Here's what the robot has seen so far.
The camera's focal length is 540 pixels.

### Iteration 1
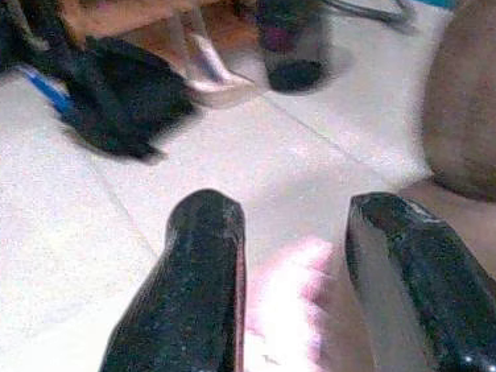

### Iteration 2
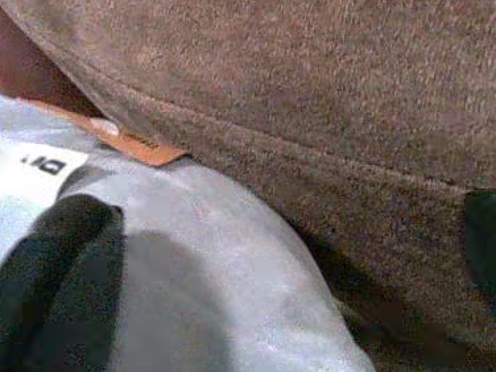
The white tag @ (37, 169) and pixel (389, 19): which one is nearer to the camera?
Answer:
pixel (389, 19)
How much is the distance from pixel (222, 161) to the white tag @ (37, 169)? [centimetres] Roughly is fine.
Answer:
5
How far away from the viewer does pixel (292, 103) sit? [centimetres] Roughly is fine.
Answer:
12
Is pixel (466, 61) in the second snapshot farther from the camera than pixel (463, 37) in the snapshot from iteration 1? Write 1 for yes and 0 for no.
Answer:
0
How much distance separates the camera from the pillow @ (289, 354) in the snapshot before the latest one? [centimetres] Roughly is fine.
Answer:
57
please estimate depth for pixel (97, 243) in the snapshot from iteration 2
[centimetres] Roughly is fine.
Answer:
9
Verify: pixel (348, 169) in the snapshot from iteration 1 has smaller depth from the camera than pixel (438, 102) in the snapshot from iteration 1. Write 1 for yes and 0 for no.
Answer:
0
